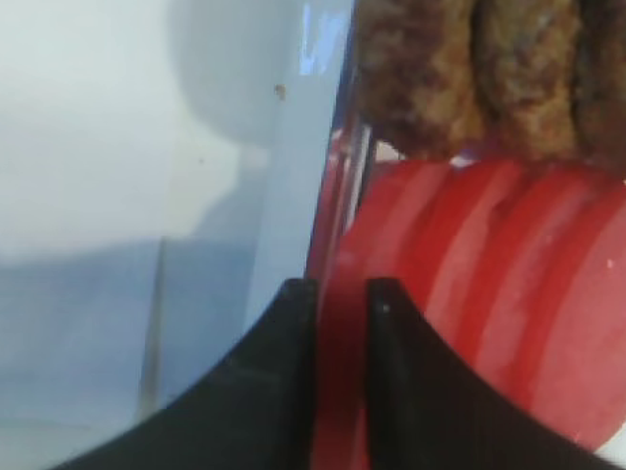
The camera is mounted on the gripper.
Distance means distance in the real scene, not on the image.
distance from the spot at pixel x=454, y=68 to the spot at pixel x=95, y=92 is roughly 9 cm
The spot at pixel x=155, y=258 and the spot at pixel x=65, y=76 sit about 5 cm from each other.
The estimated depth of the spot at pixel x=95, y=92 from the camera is 16 cm.
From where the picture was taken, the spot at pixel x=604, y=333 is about 18 cm away.
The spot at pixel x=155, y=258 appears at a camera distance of 17 cm.
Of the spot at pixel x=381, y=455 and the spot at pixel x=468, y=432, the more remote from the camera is the spot at pixel x=381, y=455.
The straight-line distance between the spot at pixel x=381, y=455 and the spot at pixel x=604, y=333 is 11 cm.
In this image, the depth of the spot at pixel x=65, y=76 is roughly 15 cm.
